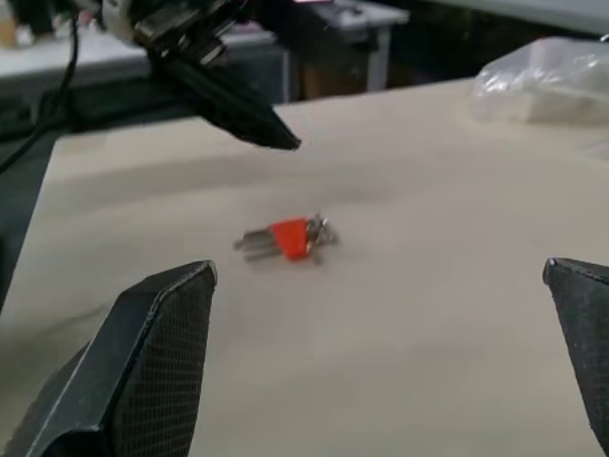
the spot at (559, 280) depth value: 9.7 centimetres
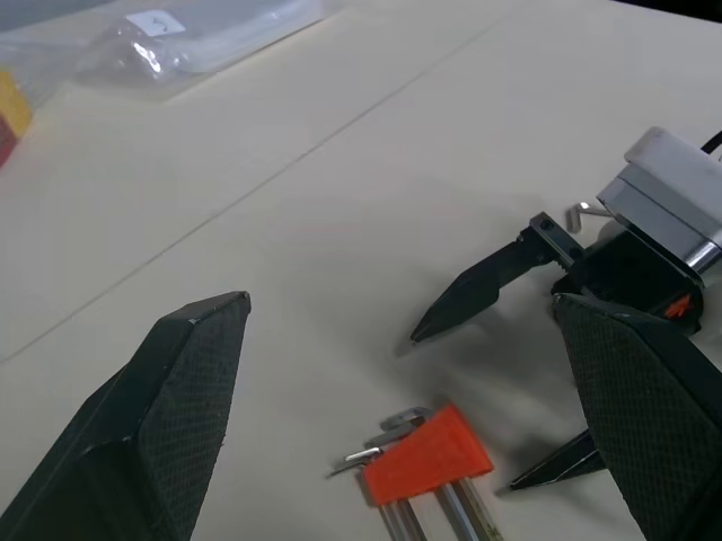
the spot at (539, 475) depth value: 16.8 centimetres
